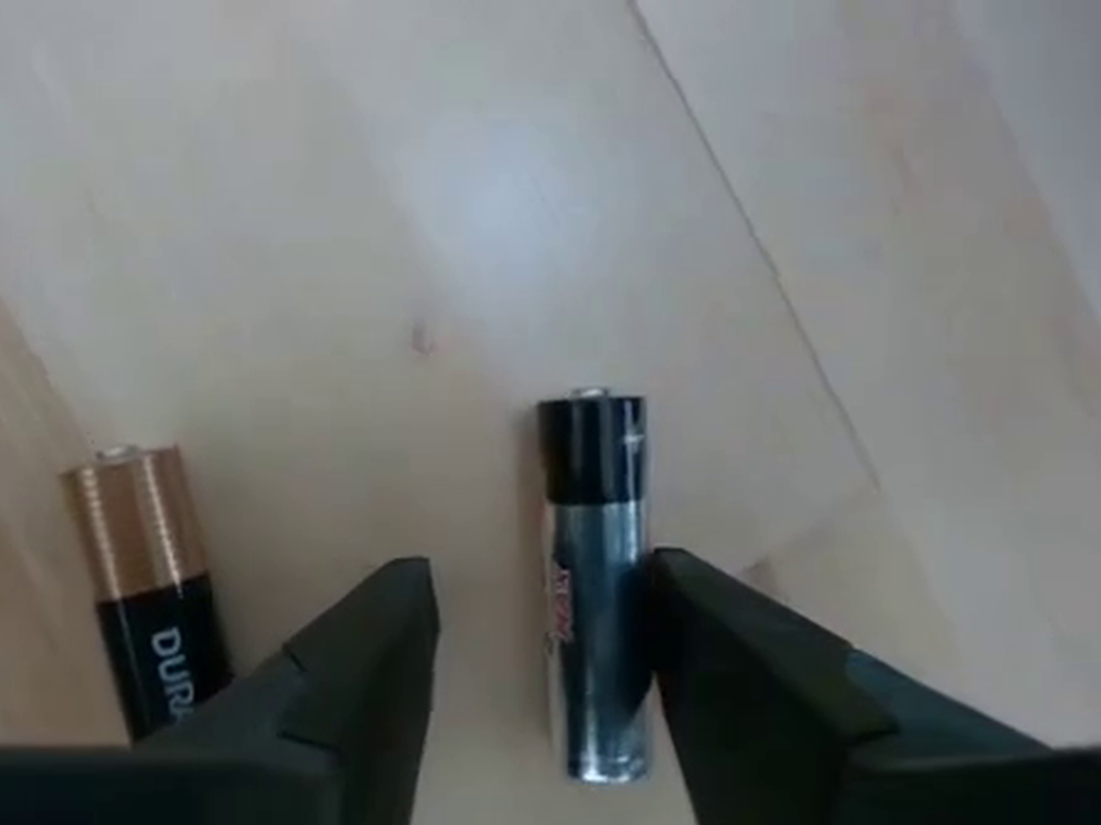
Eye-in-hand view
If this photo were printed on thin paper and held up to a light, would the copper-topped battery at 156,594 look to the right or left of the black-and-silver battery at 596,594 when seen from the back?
right
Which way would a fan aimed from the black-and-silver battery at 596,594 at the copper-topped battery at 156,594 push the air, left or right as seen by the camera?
left
